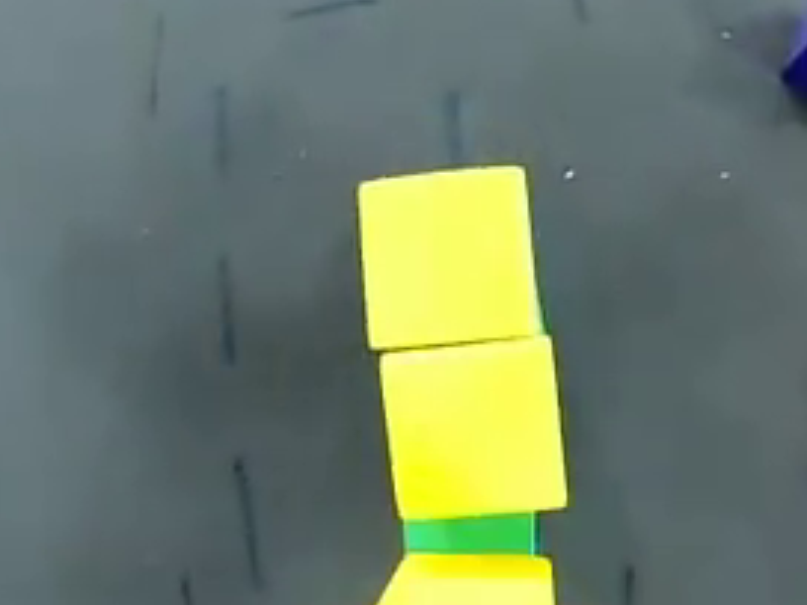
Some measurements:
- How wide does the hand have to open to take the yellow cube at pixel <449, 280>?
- 3.0 centimeters, roughly.
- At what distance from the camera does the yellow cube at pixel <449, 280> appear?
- It's 10.7 centimeters away.
